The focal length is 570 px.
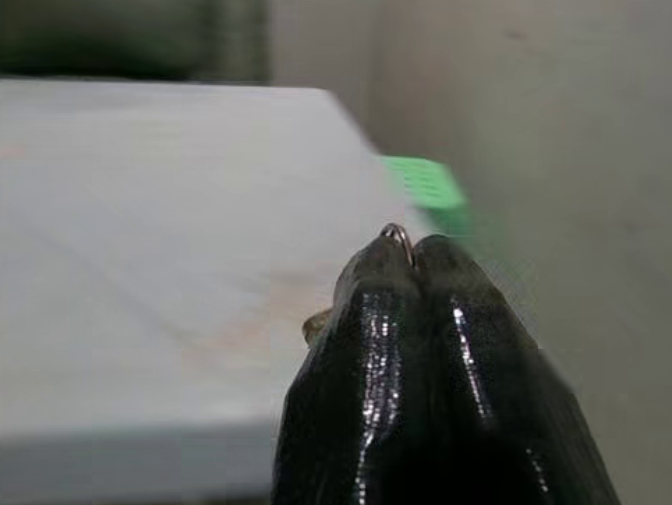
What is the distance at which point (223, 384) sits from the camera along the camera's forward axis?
285 mm

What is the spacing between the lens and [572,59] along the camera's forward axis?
31.14 inches

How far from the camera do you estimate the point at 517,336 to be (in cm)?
6.7

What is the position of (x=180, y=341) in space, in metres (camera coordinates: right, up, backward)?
(-0.084, -0.048, -0.314)

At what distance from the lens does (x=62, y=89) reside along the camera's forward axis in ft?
3.078

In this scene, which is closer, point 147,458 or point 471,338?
point 471,338

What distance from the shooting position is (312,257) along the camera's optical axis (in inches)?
16.14

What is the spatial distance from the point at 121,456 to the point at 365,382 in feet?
0.730

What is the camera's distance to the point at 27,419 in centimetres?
25.7

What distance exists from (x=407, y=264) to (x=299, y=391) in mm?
28

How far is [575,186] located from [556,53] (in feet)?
0.668

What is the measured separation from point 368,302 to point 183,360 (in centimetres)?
24.8

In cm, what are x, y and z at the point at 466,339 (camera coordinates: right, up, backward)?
(1.5, -1.0, -6.5)

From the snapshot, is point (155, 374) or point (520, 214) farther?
point (520, 214)

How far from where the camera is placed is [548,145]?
2.757 ft

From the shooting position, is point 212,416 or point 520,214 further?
point 520,214

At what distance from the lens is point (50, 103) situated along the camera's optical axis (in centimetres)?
90.0
